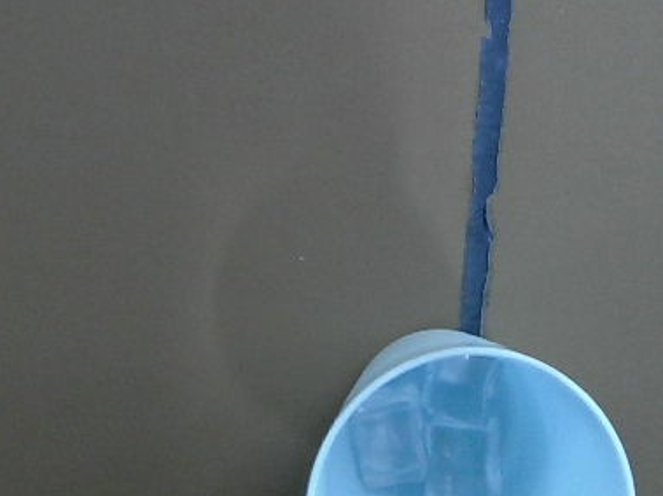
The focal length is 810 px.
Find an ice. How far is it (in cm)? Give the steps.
Position in the image: (389, 425)
Edge pixels: (354, 437), (423, 429)
Size in the image = sqrt((423 - 354)^2 + (437 - 429)^2) = 69 px
Physical size ≈ 2.2 cm
Depth = focal length * physical size / size in the image = 810 * 2.2 / 69 = 25.8 cm
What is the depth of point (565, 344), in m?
0.273
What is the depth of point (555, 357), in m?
0.273
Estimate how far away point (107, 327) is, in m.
0.263
